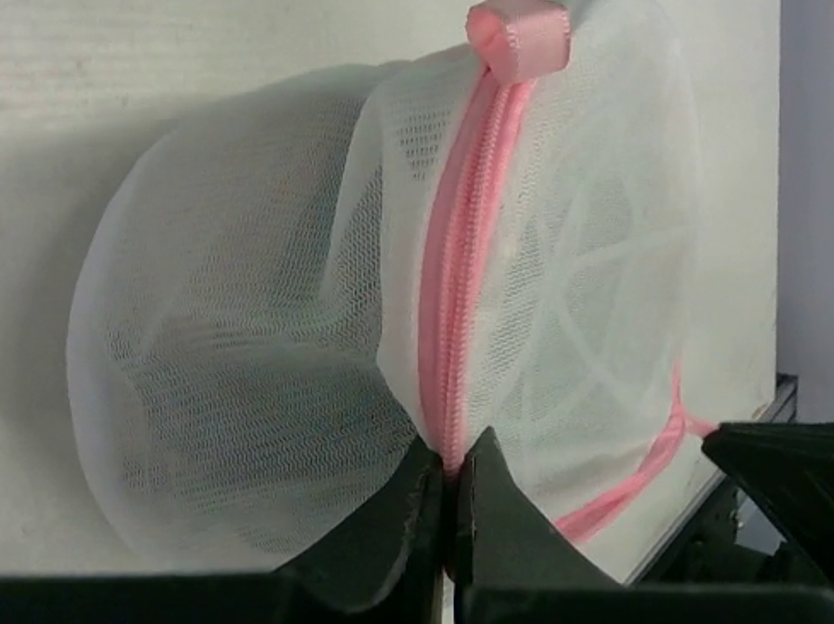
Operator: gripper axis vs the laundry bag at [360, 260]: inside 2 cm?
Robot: no
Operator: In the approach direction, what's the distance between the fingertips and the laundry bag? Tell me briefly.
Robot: 2.6 cm ahead.
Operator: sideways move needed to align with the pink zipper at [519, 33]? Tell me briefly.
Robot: 1.1 cm to the right, approximately.
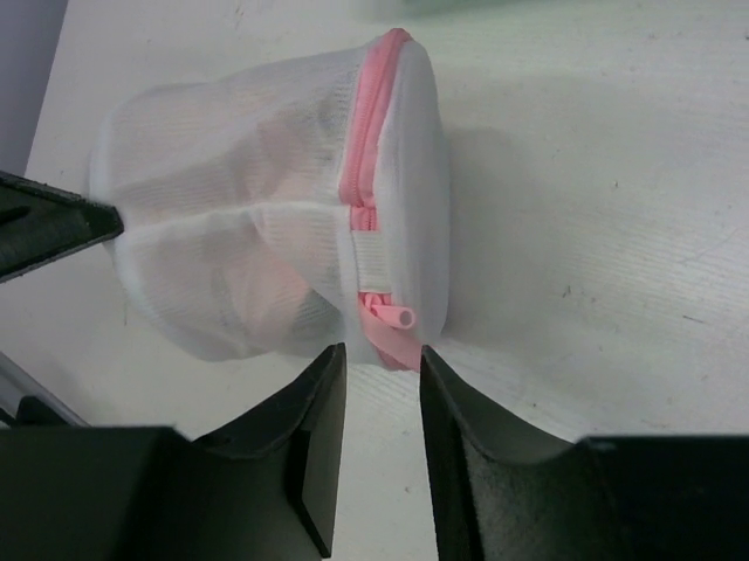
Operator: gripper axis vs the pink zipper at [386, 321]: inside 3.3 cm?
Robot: yes
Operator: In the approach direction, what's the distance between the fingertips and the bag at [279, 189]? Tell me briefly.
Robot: 7.3 cm ahead.
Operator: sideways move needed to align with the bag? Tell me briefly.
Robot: 4.3 cm to the left, approximately.
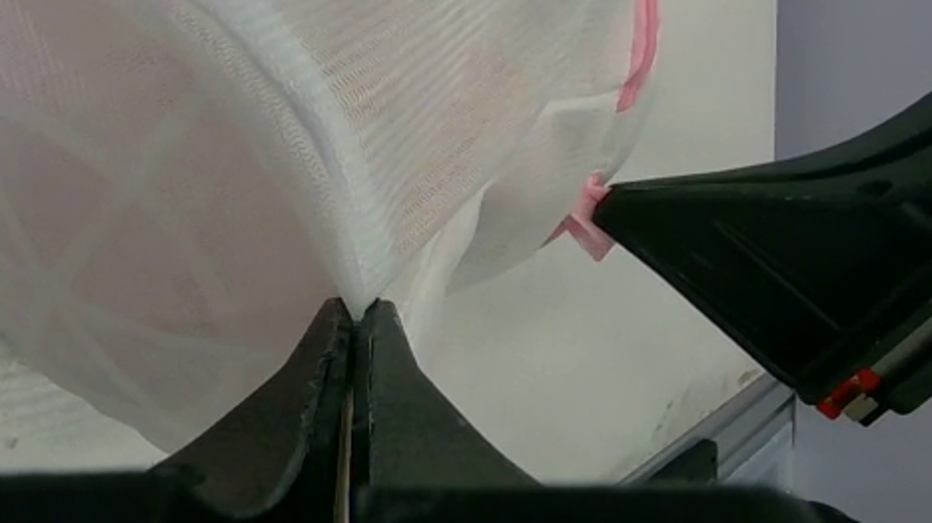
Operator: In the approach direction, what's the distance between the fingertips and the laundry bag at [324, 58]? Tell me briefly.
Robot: 3.0 cm ahead.
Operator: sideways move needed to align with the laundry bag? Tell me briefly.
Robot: 0.8 cm to the left, approximately.
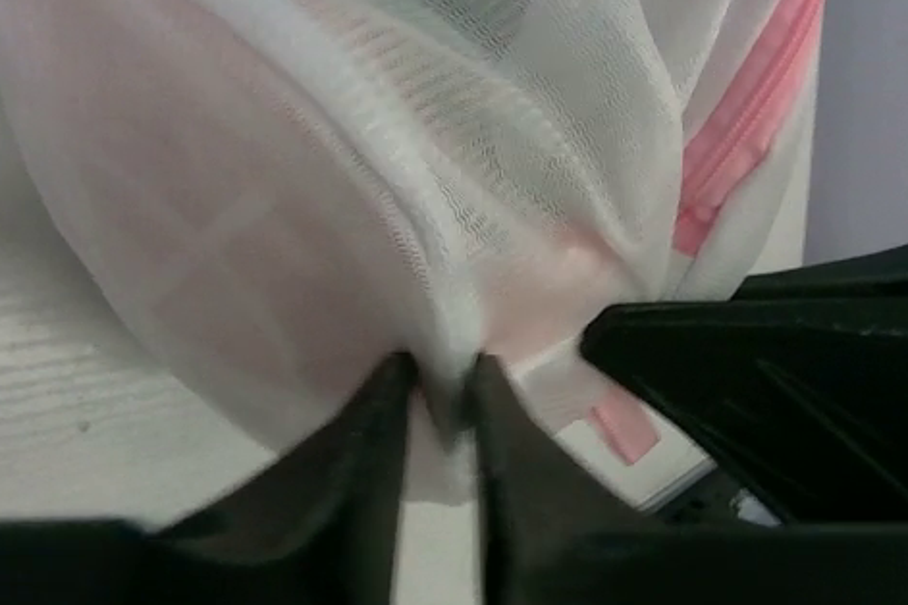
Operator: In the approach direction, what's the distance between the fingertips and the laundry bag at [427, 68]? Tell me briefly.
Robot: 2.5 cm ahead.
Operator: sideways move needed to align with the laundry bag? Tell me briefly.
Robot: 0.3 cm to the left, approximately.
